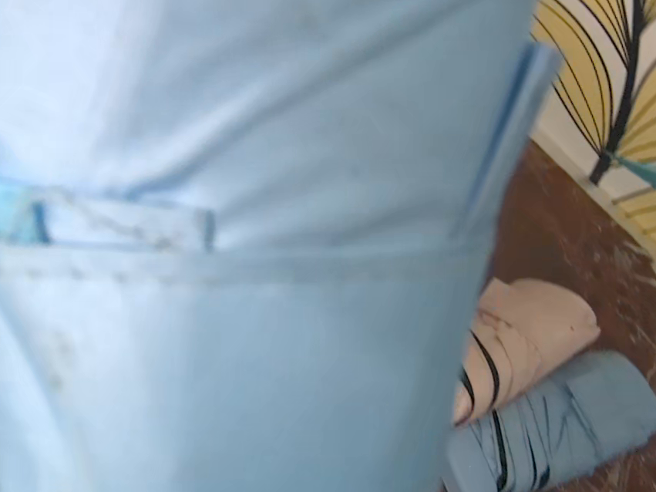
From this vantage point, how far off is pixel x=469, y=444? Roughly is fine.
Approx. 39 cm
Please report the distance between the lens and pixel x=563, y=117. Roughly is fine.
Approx. 55 cm
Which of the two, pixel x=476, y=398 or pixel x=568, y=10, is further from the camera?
Pixel x=568, y=10
